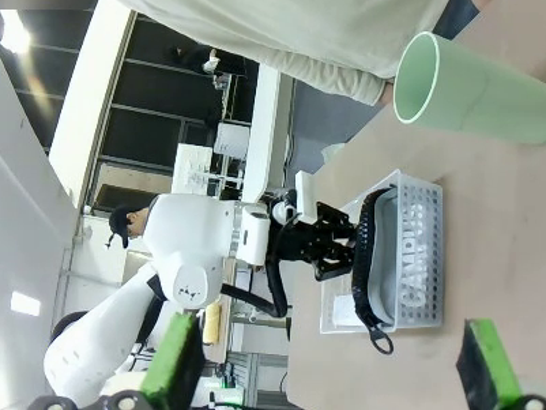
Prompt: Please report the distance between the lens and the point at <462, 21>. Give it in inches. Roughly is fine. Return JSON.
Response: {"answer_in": 29}

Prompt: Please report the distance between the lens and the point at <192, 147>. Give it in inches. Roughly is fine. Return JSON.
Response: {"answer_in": 218}

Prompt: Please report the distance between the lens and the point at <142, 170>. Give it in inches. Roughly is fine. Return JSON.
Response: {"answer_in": 241}

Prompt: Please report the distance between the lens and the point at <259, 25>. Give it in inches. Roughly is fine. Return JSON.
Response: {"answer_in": 30}

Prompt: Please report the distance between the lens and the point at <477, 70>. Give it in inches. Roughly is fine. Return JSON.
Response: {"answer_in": 16}

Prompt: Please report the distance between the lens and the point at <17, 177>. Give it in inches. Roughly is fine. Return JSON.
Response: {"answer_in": 149}

